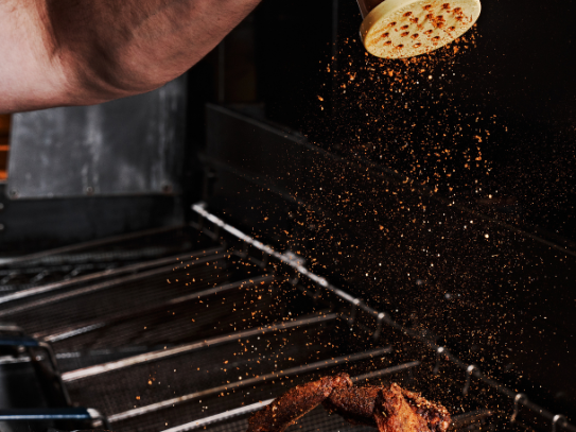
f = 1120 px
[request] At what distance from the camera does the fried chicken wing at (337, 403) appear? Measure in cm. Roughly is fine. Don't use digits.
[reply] eighty-four centimetres
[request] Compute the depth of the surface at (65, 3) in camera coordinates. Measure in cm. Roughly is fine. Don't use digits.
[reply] one hundred one centimetres
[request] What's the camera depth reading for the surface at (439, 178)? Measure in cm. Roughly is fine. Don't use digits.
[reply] one hundred fifteen centimetres
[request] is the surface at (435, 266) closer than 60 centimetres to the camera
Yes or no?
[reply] no
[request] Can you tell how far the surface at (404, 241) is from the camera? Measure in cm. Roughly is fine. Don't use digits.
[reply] one hundred twenty-one centimetres
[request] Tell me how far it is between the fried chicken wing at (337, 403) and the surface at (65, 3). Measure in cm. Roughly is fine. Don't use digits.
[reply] forty-six centimetres
